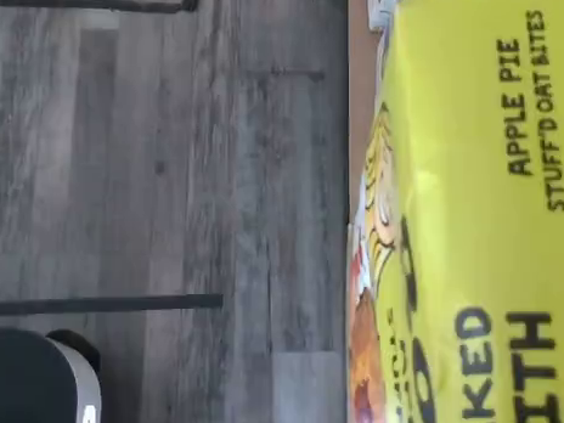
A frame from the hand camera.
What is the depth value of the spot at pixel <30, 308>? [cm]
102.6 cm
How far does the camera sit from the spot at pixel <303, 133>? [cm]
110.7 cm
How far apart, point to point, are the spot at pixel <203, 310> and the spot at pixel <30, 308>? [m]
0.232 m
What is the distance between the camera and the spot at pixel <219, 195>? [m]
1.075 m
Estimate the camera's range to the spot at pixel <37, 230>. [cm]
105.7 cm
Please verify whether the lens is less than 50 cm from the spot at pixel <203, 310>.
No
